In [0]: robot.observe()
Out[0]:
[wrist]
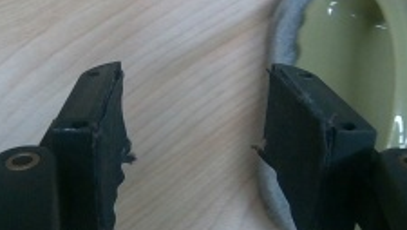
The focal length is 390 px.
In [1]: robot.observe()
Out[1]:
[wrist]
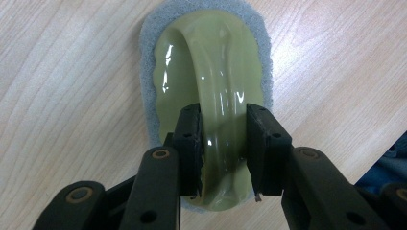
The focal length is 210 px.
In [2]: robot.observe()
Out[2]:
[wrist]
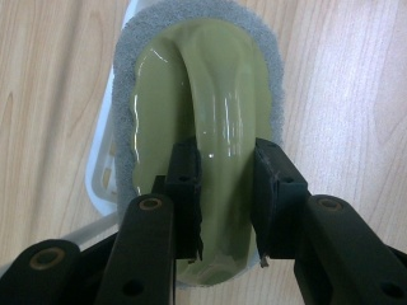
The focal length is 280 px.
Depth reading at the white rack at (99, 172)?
I'd say 19.4 cm.
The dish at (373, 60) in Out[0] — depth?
The camera is 16.3 cm from the dish at (373, 60) in Out[0].
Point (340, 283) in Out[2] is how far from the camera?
I'd estimate 5.4 cm.
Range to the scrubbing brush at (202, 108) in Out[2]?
Around 9.0 cm.
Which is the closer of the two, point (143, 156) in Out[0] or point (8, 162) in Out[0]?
Closer: point (8, 162) in Out[0]
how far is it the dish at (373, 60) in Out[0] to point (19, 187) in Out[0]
I'd say 14.3 cm.
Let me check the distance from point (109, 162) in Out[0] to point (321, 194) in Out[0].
Estimated: 4.4 cm.
